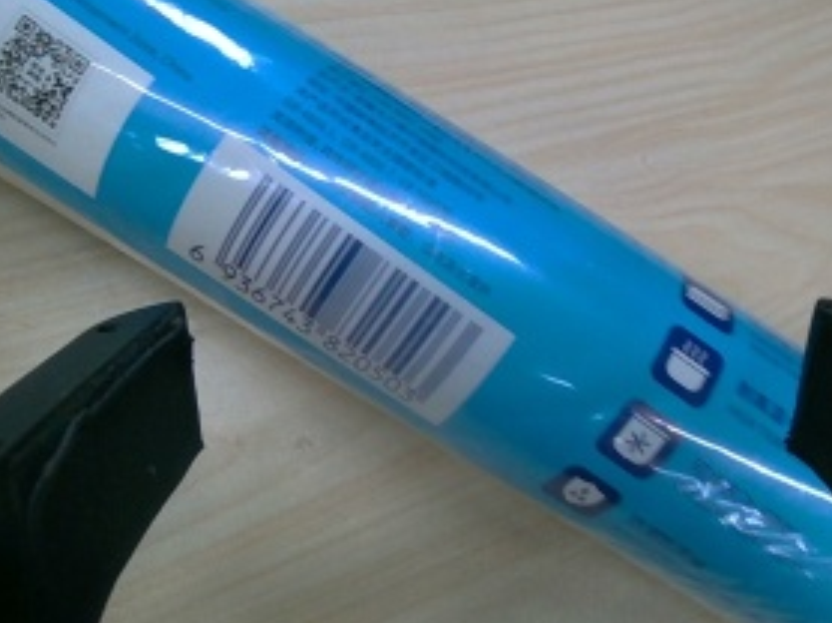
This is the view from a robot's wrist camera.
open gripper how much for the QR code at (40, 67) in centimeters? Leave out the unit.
1.5
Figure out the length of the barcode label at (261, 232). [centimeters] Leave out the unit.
6.3
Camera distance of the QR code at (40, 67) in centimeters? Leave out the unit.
11.7
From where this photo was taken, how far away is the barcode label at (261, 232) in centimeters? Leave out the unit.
11.8
